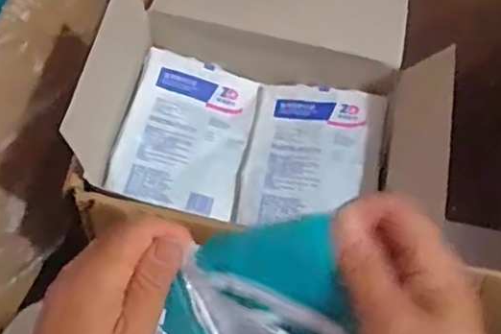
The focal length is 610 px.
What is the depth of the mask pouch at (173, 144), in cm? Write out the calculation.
Edges: (202, 62), (162, 206)
Actual size ≈ 15.1 cm
Apparent size = √((202 − 162)² + (206 − 62)²) = 149 px
Distance from the camera = focal length × actual size ÷ apparent size = 610 × 15.1 ÷ 149 = 61.8 cm
